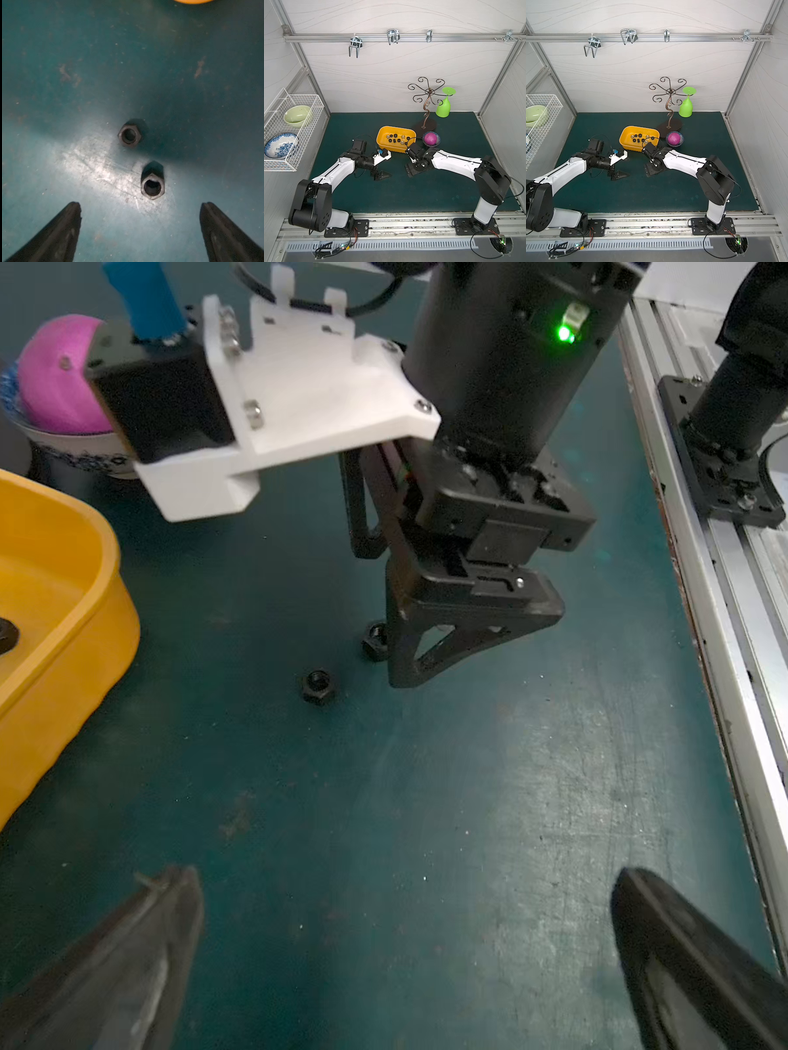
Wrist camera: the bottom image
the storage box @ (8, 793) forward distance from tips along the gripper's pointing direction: 77 mm.
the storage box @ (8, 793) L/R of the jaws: Left.
